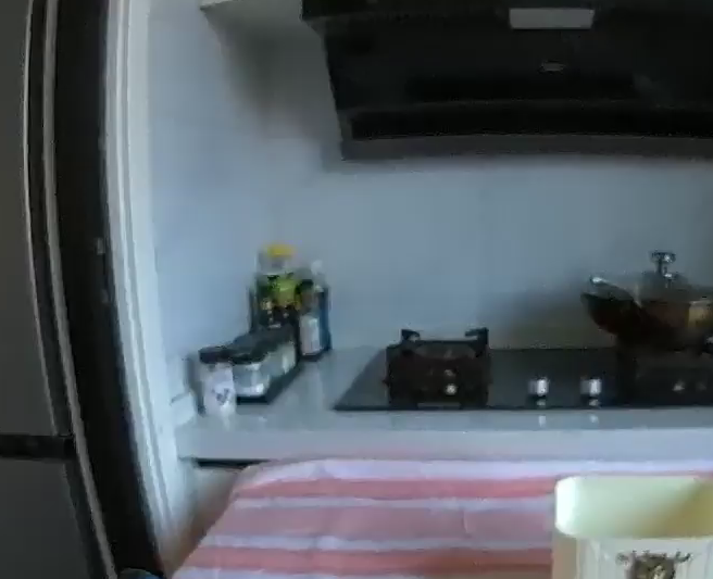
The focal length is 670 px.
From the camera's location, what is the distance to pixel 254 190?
147.6 centimetres

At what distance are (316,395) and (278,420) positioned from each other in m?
0.137

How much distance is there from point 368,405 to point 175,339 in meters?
0.338

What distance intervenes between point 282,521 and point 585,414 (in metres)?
0.484

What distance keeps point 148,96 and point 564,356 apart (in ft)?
3.107

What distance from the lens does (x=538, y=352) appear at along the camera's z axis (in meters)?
1.385

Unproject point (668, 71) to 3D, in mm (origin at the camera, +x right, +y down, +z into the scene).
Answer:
(600, -456, 1188)

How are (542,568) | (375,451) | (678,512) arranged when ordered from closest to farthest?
(678,512) → (542,568) → (375,451)

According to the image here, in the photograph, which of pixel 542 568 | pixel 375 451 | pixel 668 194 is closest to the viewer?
pixel 542 568

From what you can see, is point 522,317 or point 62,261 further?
point 522,317

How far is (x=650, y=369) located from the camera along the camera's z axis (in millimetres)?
1104

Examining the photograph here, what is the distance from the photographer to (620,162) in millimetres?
1402

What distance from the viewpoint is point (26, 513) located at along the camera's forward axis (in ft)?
3.516

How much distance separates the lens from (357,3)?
111.8 cm

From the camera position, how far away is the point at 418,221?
150.9 centimetres

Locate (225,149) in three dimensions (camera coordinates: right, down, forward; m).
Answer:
(-0.265, -0.283, 1.312)

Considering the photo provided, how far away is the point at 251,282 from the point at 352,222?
0.275 m

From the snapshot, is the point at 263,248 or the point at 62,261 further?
the point at 263,248

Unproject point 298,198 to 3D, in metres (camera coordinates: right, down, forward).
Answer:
(-0.137, -0.213, 1.553)

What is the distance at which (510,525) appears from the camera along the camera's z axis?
0.754m

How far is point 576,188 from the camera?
1431mm

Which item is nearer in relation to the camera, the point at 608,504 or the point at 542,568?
the point at 608,504

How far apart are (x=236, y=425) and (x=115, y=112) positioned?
52.2 cm
